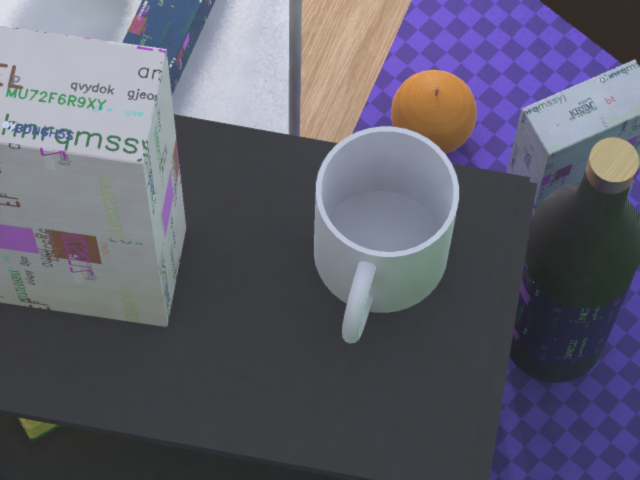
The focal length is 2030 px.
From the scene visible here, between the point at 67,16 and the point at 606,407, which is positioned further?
the point at 67,16

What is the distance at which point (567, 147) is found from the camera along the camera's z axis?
1375 mm

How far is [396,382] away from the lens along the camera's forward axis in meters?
1.173

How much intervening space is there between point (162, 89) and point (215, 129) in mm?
224

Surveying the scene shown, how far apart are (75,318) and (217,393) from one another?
0.313 ft

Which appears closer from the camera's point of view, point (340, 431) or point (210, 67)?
point (340, 431)

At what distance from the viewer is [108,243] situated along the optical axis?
107.9 centimetres

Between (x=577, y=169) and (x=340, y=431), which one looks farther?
(x=577, y=169)

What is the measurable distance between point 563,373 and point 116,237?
0.504 metres

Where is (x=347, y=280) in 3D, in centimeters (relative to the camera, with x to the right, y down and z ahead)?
(1.6, 2.3, 115.9)

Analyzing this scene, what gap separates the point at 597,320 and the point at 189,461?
0.296 metres

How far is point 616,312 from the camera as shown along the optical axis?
1397 mm

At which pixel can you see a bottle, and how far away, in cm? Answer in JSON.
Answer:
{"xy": [578, 268], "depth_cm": 131.1}

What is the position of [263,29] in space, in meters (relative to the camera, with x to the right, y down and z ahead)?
(-0.044, -0.165, 1.595)

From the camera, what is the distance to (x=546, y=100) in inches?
54.62

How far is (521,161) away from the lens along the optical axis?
1.434m

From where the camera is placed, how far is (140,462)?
130.2 centimetres

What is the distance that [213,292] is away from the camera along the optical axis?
3.913 ft
